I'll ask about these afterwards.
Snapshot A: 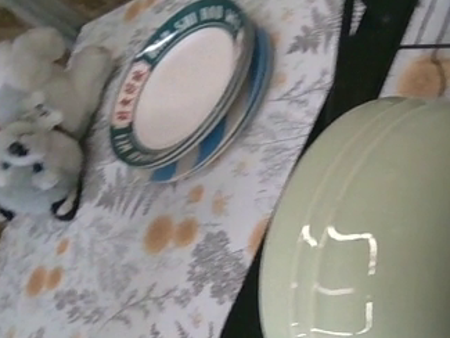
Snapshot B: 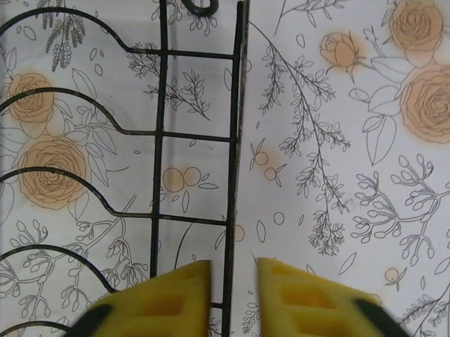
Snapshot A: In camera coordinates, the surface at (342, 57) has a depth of 35.2 cm.
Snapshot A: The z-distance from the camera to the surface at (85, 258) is 61.9 cm.
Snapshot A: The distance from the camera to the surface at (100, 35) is 86.7 cm.
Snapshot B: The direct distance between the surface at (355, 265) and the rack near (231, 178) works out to 7.7 cm.
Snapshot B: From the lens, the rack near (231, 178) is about 14.4 cm away.
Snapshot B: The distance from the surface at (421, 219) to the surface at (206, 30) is 14.6 cm.
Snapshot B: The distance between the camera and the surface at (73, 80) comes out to 14.8 cm.
